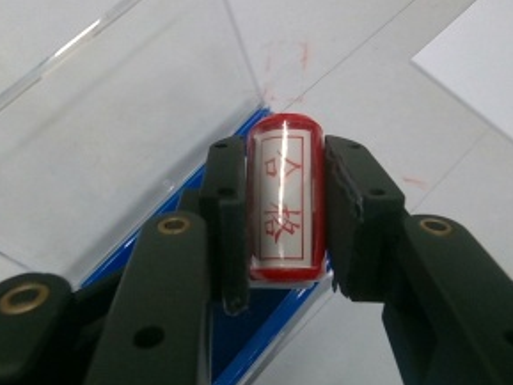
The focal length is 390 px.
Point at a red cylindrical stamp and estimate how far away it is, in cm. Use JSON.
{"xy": [284, 142], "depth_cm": 10.7}
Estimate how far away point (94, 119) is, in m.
0.225
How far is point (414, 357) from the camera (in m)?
0.073
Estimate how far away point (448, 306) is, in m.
0.060
